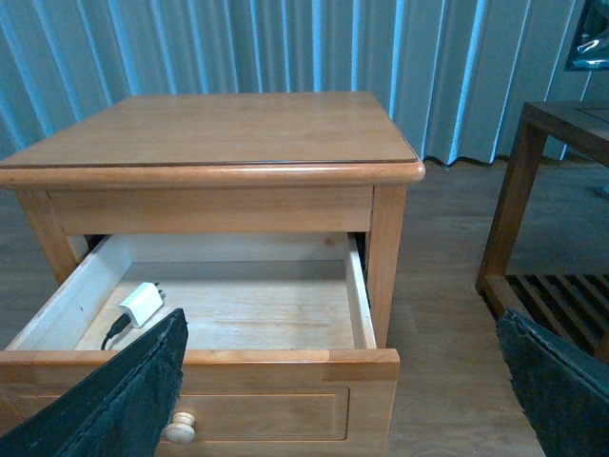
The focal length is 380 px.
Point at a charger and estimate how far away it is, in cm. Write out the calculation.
Location: (145, 300)
Endpoints: (102, 344), (157, 289)
Span in the image = √((157 - 102)² + (344 - 289)²) = 78 px
Real span ≈ 8.9 cm
Distance = focal length · real span / span in the image = 380 · 8.9 / 78 = 43.4 cm
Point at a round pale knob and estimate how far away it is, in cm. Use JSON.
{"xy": [178, 432], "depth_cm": 30.9}
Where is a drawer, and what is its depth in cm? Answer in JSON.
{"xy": [288, 376], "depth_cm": 29.9}
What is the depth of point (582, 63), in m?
0.494
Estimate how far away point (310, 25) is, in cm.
138.7
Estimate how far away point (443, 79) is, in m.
1.507
